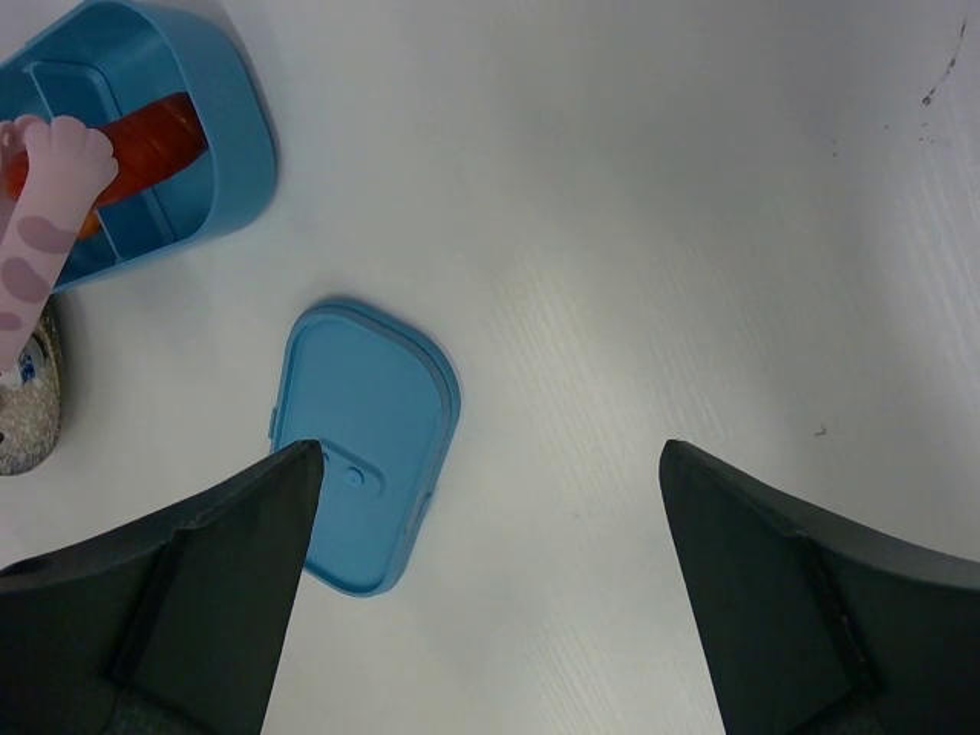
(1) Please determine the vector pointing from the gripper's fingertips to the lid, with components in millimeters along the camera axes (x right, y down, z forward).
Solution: (-63, -11, 158)
